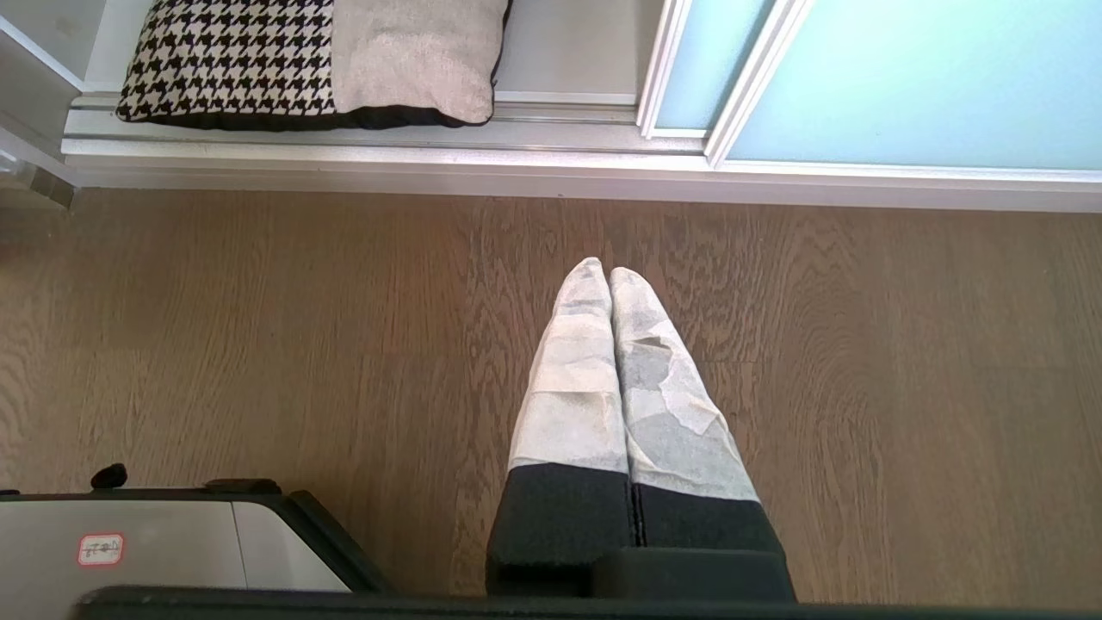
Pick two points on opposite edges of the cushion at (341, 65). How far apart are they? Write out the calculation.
Actual span ≈ 42.7 cm
Edge pixels: (127, 65), (498, 65)
Span in pixels = 498 − 127 = 371 px
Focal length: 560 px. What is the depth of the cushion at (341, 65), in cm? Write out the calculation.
Depth = focal length × actual span ÷ span in pixels = 560 × 42.7 ÷ 371 = 64.5 cm
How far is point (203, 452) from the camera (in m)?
0.699
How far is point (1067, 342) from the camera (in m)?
0.769
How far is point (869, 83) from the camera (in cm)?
56.5
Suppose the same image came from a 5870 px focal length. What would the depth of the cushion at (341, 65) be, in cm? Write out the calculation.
Depth = focal length × actual span ÷ span in pixels = 5870 × 42.7 ÷ 371 = 675.6 cm
